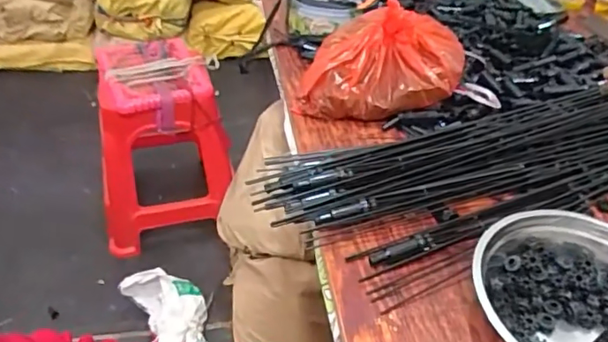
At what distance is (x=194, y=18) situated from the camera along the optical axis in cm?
244.6

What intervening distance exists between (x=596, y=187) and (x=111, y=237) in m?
1.298

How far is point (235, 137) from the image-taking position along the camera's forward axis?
6.753 ft

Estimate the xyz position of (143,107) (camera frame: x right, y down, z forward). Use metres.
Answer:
(-0.403, -0.161, 1.323)

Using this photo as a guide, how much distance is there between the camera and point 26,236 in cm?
177.2

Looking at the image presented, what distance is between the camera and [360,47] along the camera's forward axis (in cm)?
83.6

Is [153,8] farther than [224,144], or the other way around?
[153,8]

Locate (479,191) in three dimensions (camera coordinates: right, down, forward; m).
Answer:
(0.230, 0.027, 0.681)

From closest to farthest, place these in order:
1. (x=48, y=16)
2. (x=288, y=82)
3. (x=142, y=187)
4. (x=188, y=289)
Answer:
(x=288, y=82), (x=188, y=289), (x=142, y=187), (x=48, y=16)

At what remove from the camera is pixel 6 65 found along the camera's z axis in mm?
2337

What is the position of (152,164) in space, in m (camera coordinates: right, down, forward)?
(-0.539, -0.024, 1.875)

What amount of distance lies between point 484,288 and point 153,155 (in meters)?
1.497

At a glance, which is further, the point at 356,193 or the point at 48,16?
the point at 48,16

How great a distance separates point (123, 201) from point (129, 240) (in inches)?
5.33

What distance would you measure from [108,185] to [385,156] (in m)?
1.048

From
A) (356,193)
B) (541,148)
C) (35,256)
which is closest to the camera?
(356,193)

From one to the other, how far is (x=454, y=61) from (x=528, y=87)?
14.0 centimetres

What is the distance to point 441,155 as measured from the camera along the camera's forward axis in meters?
0.697

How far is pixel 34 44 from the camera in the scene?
2311 millimetres

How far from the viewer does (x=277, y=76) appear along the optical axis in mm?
994

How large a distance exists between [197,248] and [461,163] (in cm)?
109.5

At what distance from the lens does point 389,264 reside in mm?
593
